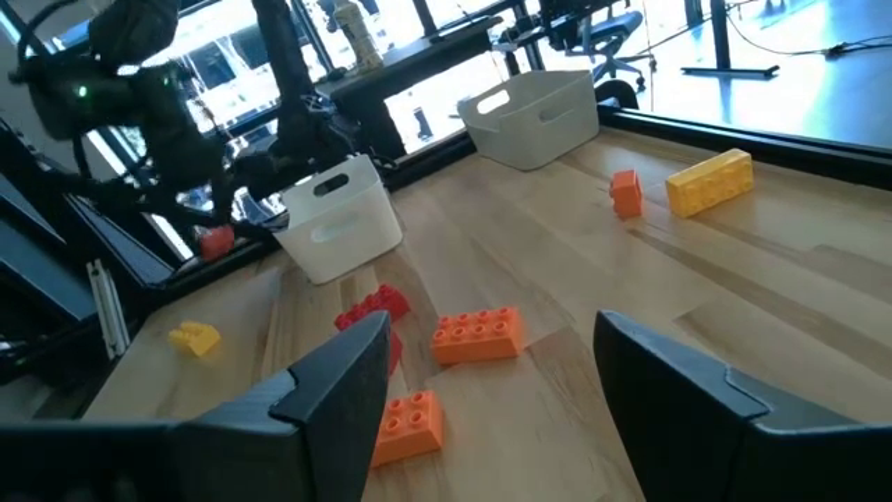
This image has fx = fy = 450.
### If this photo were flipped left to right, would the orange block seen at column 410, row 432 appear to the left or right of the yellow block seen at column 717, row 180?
right

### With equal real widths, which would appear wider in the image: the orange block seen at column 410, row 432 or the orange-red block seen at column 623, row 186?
the orange block

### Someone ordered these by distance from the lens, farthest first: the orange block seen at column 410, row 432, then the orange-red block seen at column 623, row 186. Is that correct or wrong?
wrong

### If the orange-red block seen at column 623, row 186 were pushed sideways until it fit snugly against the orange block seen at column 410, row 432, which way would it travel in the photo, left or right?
left

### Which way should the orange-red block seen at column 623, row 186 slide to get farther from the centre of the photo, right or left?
right

